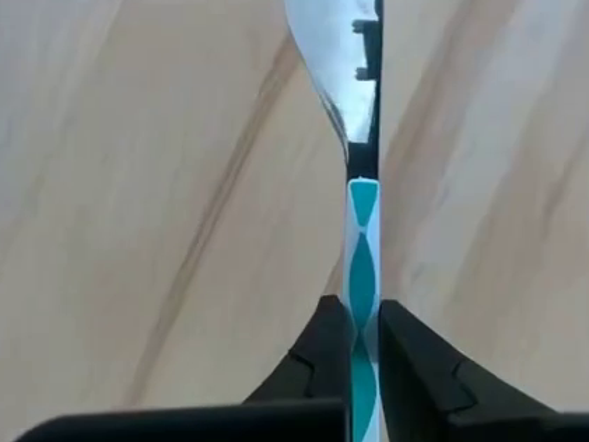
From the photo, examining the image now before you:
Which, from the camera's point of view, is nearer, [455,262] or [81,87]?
[81,87]

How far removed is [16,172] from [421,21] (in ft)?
0.451

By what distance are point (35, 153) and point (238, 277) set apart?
0.230ft

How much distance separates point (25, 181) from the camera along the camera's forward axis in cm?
13.6

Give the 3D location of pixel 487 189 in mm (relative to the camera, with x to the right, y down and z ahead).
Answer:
(73, -12, 166)

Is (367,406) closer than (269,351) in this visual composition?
Yes

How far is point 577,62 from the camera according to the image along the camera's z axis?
0.554ft

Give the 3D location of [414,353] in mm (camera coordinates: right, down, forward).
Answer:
(20, 22, 74)

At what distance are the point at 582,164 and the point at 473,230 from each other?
54 millimetres

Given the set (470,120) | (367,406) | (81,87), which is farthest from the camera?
(470,120)

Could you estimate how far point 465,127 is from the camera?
16.2cm

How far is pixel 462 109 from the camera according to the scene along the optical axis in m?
0.161

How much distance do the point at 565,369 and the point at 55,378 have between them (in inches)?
7.60

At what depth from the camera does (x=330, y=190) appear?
15.4 centimetres

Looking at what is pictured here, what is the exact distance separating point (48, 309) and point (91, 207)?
3.4 centimetres

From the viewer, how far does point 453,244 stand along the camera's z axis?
0.543 feet

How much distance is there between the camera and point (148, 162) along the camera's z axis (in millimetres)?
143

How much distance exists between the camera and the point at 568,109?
0.170 m

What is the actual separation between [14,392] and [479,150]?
0.174m

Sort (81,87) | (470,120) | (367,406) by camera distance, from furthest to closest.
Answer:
(470,120) > (81,87) > (367,406)

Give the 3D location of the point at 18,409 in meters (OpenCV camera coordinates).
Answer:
(-0.085, 0.058, 0.141)

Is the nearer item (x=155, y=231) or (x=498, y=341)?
(x=155, y=231)

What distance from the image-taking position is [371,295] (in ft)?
0.326
